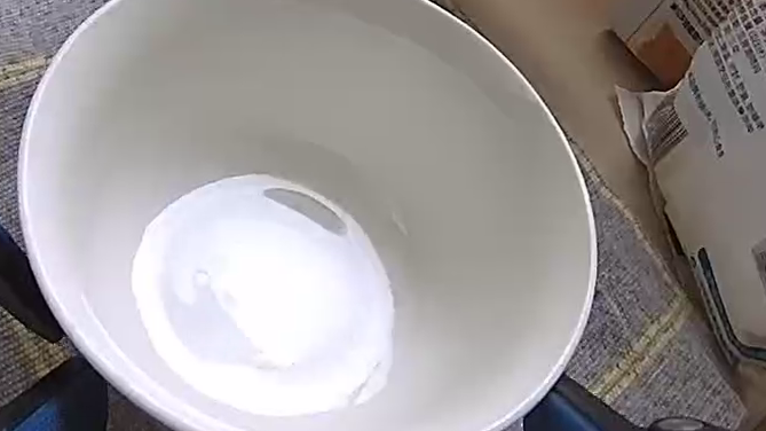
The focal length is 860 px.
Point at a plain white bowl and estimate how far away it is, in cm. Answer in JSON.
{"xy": [312, 222], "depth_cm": 18.0}
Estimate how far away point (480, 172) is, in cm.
16.8
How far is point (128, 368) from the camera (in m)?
0.121
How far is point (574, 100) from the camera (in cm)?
26.7
